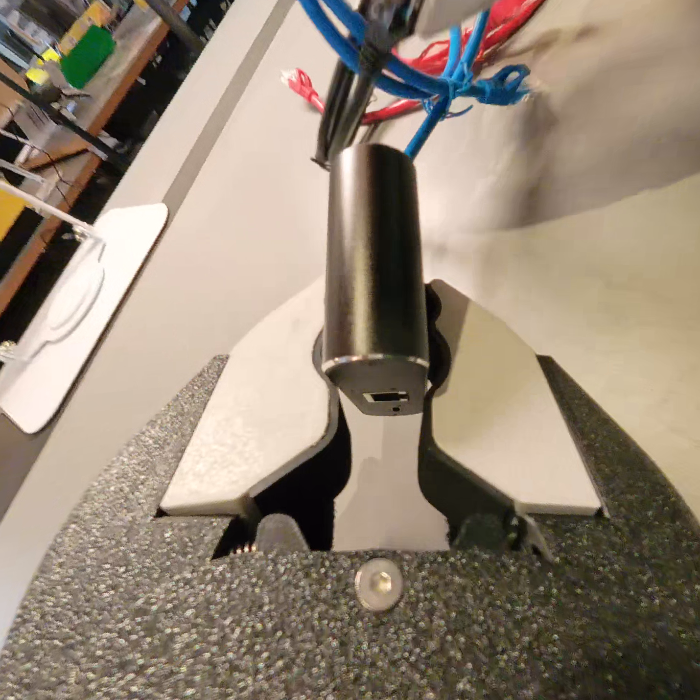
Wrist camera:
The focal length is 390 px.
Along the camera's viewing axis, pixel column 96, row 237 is 16.7 inches out.
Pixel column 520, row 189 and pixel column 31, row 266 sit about 62.3 inches from each other.
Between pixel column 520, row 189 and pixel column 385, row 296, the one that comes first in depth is pixel column 385, row 296.
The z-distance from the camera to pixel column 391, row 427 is 6.6 inches.
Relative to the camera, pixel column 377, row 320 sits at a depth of 2.9 inches.
